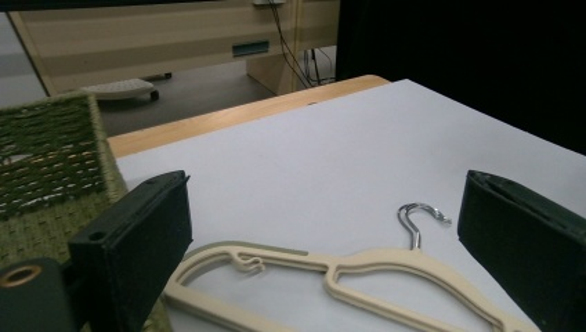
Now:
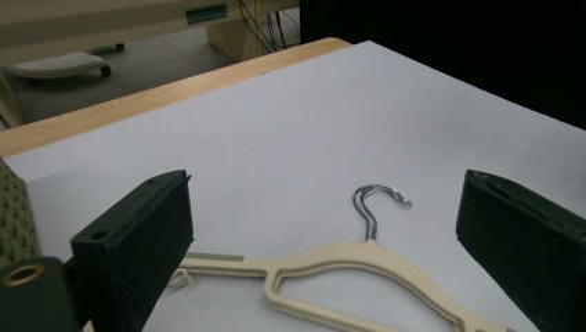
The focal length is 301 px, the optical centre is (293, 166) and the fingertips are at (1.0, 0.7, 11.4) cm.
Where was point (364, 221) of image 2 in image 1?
[409, 234]
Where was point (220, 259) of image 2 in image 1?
[288, 252]
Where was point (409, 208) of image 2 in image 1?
[449, 225]
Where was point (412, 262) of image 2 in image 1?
[453, 270]
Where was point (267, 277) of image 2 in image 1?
[328, 270]
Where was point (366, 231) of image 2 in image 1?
[411, 242]
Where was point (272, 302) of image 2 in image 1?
[334, 290]
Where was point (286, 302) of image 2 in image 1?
[346, 291]
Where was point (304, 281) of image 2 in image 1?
[359, 278]
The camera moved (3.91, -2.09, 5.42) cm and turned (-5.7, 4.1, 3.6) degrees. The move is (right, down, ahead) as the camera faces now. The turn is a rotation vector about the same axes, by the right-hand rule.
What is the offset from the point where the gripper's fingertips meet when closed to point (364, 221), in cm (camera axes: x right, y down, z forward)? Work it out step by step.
Match in image 1: (409, 234)
Lens distortion: small
Without the rotation = (409, 234) rotated by (5.7, -4.1, -3.6) degrees = (386, 195)
Shift in y = 195 - 221 = -26 px
Pixels from centre = 195 - 166 = 29 px
Depth = (focal length × move down - pixels from centre × move ahead) / shift = (301 × (-2.09) - 29 × 5.42) / (-26) = (-629.09 - 157.18) / (-26) = -786.27 / (-26) = 30.2 cm
Right of the camera = (x - centre x) × depth / focal length = (364 - 293) × 30.2 / 301 = 7.1 cm
Down from the camera = (y - centre y) × depth / focal length = (221 - 166) × 30.2 / 301 = 5.5 cm
From the fingertips = (right, down, depth) - fingertips = (7.1, 5.5, 30.2) - (1.0, 0.7, 11.4) = (6.1, 4.8, 18.8) cm
Between the fingers? no
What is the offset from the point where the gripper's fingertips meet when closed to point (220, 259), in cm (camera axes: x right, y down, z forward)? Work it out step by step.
Match in image 1: (288, 252)
Lens distortion: small
Without the rotation = (288, 252) rotated by (5.7, -4.1, -3.6) degrees = (271, 221)
Shift in x = 271 - 220 = 51 px
Pixels from centre = 271 - 293 = -22 px
Depth = (focal length × move right - pixels from centre × move ahead) / shift = (301 × 3.91 - (-22) × 5.42) / 51 = (1176.91 - (-119.24)) / 51 = 1296.15 / 51 = 25.4 cm
Right of the camera = (x - centre x) × depth / focal length = (220 - 293) × 25.4 / 301 = -6.2 cm
Down from the camera = (y - centre y) × depth / focal length = (259 - 166) × 25.4 / 301 = 7.8 cm
From the fingertips = (right, down, depth) - fingertips = (-6.2, 7.8, 25.4) - (1.0, 0.7, 11.4) = (-7.2, 7.1, 14.0) cm
Between the fingers? no
